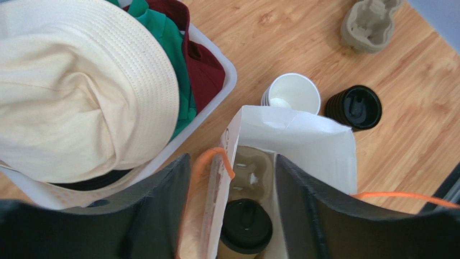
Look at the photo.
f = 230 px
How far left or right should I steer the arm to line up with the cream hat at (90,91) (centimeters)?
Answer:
17.4 cm to the left.
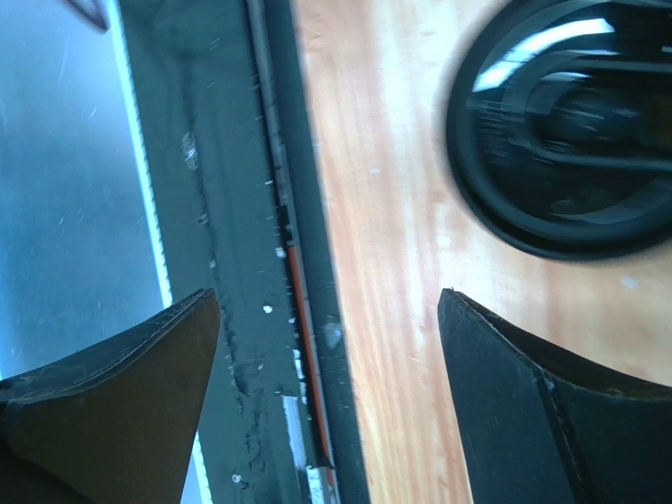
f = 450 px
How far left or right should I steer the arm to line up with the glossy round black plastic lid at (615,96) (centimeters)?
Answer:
7.6 cm to the right.
